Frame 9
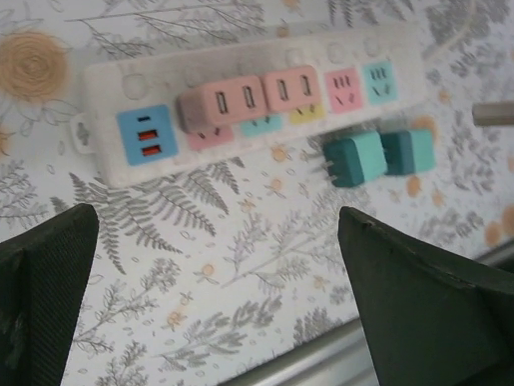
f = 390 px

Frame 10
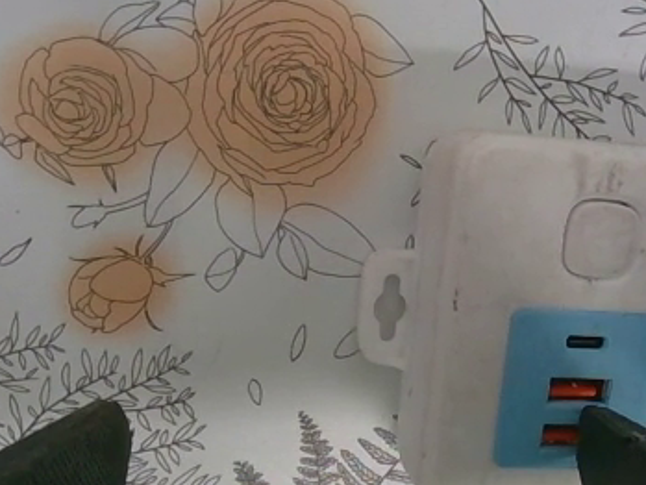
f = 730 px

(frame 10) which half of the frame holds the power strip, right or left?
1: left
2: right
2
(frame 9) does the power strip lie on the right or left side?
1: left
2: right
2
